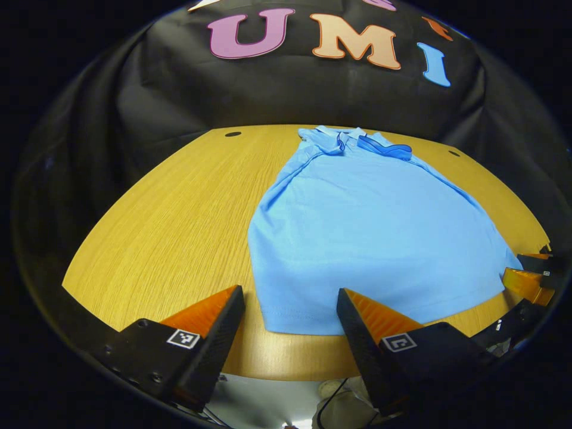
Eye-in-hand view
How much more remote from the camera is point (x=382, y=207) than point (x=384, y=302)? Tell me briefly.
Roughly 9.7 centimeters farther from the camera.
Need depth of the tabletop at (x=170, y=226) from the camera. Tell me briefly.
Roughly 20.8 centimeters from the viewpoint.
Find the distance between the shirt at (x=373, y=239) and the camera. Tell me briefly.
It's 18.5 centimeters away.
